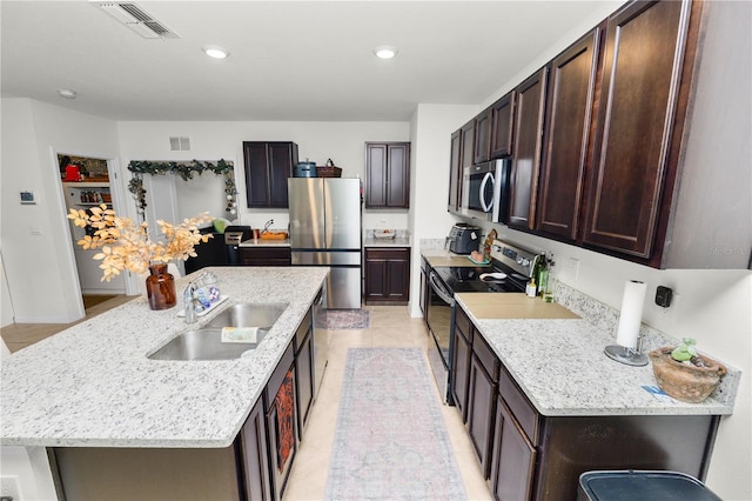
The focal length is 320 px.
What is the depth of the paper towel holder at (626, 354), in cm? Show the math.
Edge pixels: (603, 350), (648, 361)
Real size ~ 19.2 cm
Apparent size = sqrt((648 - 603)**2 + (361 - 350)**2) = 46 px
Distance = focal length * real size / apparent size = 320 * 19.2 / 46 = 133.6 cm
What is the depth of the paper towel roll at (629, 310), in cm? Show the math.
Edge pixels: (636, 280), (625, 347)
Real size ~ 27.5 cm
Apparent size = sqrt((636 - 625)**2 + (347 - 280)**2) = 68 px
Distance = focal length * real size / apparent size = 320 * 27.5 / 68 = 129.4 cm
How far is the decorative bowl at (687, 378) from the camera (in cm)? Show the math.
Edge pixels: (648, 353), (726, 374)
Real size ~ 26.2 cm
Apparent size = sqrt((726 - 648)**2 + (374 - 353)**2) = 81 px
Distance = focal length * real size / apparent size = 320 * 26.2 / 81 = 103.5 cm
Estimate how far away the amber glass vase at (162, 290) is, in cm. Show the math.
Edge pixels: (157, 264), (163, 310)
Real size ~ 26.0 cm
Apparent size = sqrt((163 - 157)**2 + (310 - 264)**2) = 46 px
Distance = focal length * real size / apparent size = 320 * 26.0 / 46 = 180.9 cm
